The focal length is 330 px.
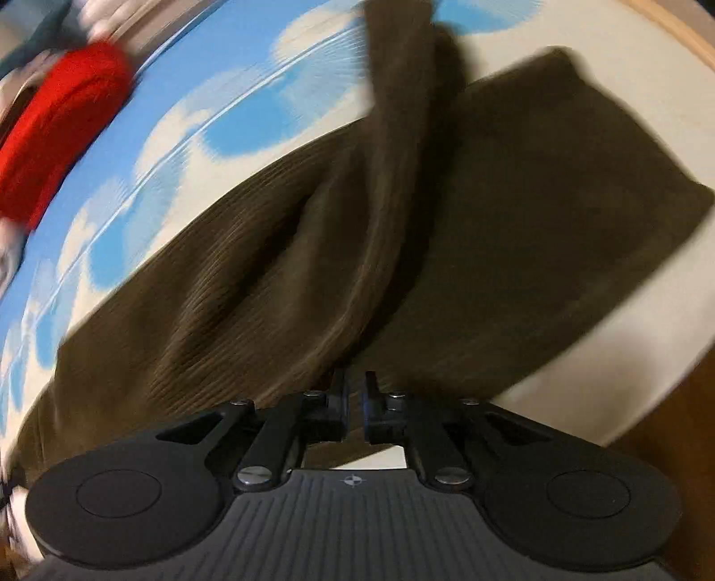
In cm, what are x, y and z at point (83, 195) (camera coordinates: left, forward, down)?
(63.2, 57.7, -24.6)

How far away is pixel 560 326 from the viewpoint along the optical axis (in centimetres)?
20.5

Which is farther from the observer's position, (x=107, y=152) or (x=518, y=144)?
(x=107, y=152)

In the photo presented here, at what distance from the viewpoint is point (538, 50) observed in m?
0.275

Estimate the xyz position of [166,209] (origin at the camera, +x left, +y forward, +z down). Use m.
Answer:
(0.259, 0.411, -0.127)

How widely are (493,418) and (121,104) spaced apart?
3.283ft

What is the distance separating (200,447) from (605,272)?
0.268 meters

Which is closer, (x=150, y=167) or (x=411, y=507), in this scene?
(x=411, y=507)

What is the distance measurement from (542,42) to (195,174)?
0.501 m

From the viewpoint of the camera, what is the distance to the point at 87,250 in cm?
48.7

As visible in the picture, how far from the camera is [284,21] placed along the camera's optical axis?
1.544 feet

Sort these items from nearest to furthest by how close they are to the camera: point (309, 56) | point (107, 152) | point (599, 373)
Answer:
point (599, 373), point (309, 56), point (107, 152)

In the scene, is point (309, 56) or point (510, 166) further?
point (309, 56)

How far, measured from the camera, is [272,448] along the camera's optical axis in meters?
0.068

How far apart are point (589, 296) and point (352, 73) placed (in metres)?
0.368

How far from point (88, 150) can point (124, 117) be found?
178mm

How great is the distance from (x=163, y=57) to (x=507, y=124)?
973mm

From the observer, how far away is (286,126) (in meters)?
0.367

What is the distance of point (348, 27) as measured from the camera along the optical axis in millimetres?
396

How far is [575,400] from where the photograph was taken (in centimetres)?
19.2

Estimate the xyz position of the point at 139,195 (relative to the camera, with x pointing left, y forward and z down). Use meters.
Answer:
(0.348, 0.455, -0.172)

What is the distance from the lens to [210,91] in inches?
18.57

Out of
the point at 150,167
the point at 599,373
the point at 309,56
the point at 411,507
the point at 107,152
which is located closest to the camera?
the point at 411,507
